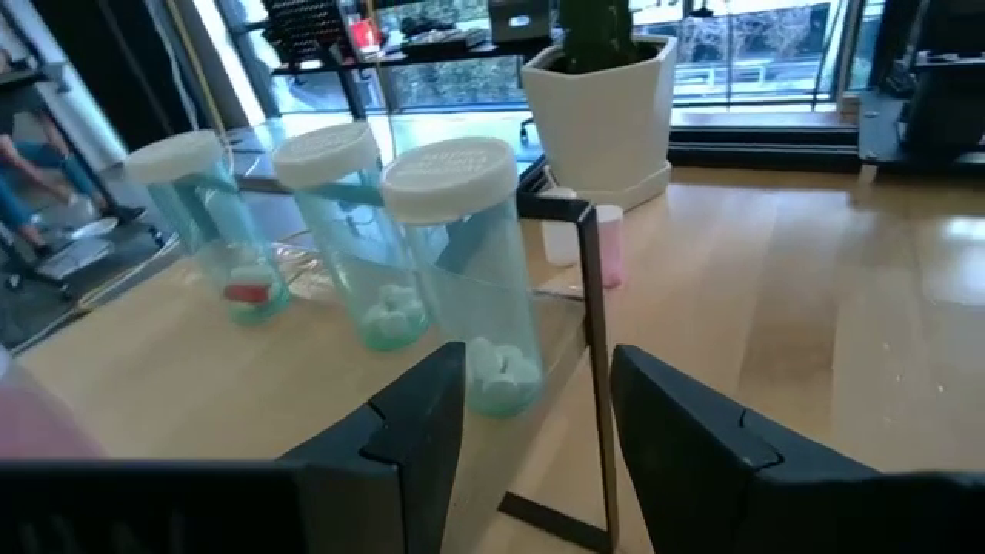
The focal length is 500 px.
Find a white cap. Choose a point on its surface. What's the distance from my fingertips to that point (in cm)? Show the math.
Where the fingertips would meet: pixel (543, 368), depth ≈ 11.0 cm
White cap: pixel (333, 151), depth ≈ 12.1 cm
Ahead = object depth - fingertip depth = 12.1 - 11.0 = 1.1 cm
Right of the fingertips ≈ -5.0 cm
Down from the fingertips ≈ -5.1 cm
Distance = √(ahead² + right² + down²) = √(1.1² + (-5.0)² + (-5.1)²) = 7.2 cm
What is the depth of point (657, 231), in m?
0.456
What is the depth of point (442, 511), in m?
0.082
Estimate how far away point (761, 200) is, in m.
0.466
